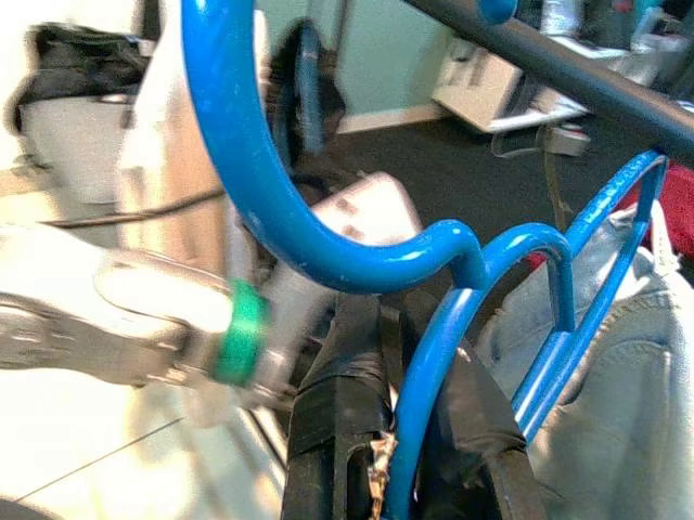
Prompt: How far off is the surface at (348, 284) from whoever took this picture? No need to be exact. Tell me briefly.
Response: 6 centimetres, roughly.

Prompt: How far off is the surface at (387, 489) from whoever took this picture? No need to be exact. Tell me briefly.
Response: 6 centimetres, roughly.

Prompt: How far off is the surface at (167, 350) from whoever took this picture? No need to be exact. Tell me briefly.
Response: 21 centimetres, roughly.

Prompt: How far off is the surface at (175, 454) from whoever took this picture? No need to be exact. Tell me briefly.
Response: 91 centimetres, roughly.

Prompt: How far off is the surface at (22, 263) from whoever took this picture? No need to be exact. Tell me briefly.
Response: 20 centimetres, roughly.

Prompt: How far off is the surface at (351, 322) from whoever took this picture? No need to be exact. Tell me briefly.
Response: 8 centimetres, roughly.

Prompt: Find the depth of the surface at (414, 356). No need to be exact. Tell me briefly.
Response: The depth is 7 centimetres.

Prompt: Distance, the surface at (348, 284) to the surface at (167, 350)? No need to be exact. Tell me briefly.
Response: They're about 18 centimetres apart.

